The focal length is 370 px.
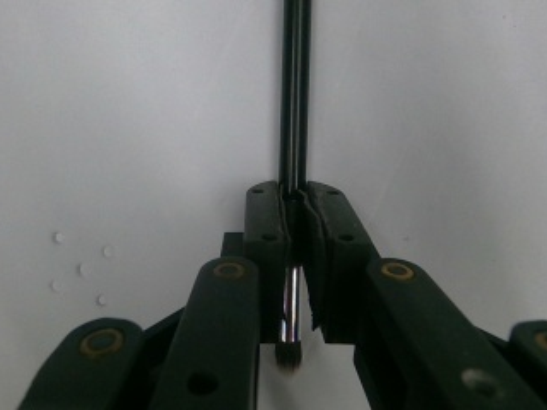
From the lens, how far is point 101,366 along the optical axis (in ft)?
0.16

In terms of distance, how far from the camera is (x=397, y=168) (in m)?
0.11

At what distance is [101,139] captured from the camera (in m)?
0.10

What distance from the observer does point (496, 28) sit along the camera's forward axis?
4.04 inches

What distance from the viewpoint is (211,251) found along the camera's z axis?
0.360 feet

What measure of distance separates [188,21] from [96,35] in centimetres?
2.6

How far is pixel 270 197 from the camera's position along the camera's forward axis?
8.8 cm

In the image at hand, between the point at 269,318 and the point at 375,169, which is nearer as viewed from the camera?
the point at 269,318

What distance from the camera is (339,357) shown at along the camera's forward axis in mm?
112

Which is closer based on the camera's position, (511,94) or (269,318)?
(269,318)

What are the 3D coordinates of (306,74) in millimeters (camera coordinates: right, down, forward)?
(9, -35, 99)

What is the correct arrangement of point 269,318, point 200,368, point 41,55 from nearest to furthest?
point 200,368
point 269,318
point 41,55

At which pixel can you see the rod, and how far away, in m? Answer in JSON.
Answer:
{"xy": [294, 87], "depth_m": 0.098}

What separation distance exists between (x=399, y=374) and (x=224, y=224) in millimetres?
63

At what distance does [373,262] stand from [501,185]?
0.194 feet

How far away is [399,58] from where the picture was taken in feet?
0.34

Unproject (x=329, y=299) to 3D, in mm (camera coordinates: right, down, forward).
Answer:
(11, 19, 76)

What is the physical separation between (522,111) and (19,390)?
0.569 ft
